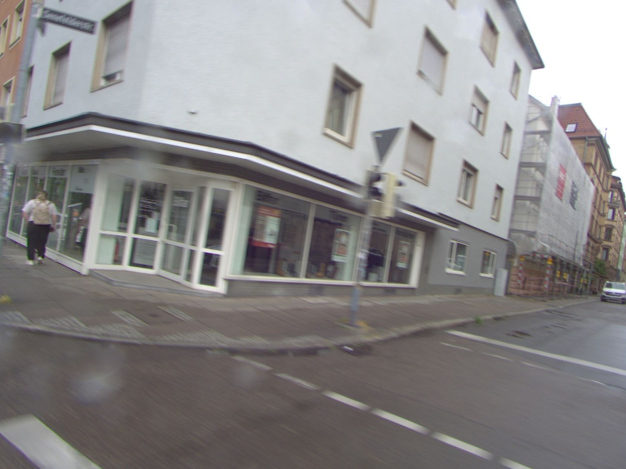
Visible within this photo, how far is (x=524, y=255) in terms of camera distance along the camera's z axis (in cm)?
2451

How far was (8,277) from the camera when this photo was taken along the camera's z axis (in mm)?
7371

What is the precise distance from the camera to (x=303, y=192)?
9.24 metres

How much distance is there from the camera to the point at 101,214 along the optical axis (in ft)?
27.6

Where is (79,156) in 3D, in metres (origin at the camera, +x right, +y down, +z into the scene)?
(-5.58, -1.78, 9.52)

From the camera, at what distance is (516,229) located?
75.6 feet

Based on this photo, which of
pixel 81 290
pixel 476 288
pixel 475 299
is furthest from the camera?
pixel 476 288

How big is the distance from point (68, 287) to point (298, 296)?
468cm

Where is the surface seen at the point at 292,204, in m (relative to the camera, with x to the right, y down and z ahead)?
(-0.47, -0.67, 8.93)

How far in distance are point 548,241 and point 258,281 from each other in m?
23.1

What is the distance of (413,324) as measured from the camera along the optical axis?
27.6ft

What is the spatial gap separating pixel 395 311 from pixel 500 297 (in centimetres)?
1201

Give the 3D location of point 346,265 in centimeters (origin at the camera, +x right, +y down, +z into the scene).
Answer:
(96, 85, 1109)

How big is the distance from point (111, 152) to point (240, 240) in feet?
10.4

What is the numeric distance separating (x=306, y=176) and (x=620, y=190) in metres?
78.3

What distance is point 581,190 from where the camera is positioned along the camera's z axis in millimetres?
31507

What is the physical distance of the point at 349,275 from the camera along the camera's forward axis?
11.2 m

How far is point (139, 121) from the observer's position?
765 cm

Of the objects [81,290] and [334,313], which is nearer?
[81,290]

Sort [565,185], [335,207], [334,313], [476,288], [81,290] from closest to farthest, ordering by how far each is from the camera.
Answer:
[81,290]
[334,313]
[335,207]
[476,288]
[565,185]

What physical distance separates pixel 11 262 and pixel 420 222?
11.5 meters

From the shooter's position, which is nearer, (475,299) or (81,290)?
(81,290)

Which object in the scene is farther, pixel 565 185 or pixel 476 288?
pixel 565 185
